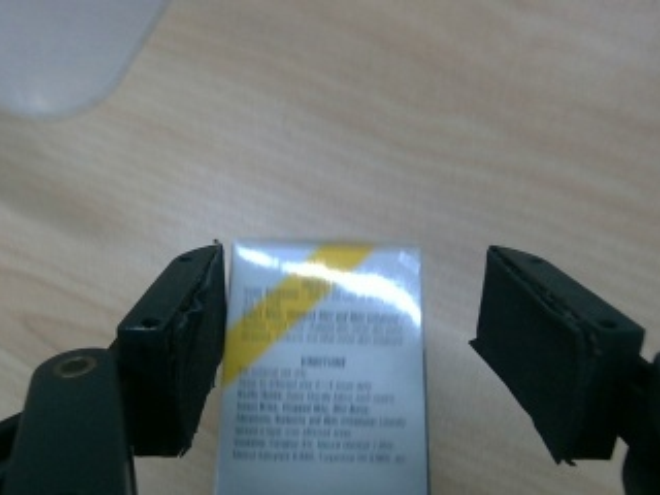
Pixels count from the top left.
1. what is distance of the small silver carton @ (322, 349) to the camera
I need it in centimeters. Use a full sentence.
The small silver carton @ (322, 349) appears at a camera distance of 10.0 centimetres.
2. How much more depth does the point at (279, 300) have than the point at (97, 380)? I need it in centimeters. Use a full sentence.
Seen from the camera, the point at (279, 300) lies further off than the point at (97, 380) by about 4.3 centimetres.
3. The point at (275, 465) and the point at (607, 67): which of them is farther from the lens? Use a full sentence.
Of the point at (275, 465) and the point at (607, 67), the camera is farther from the point at (607, 67).
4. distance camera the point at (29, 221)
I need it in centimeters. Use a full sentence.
The point at (29, 221) lies at roughly 14.8 centimetres from the camera.
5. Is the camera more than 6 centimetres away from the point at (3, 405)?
yep
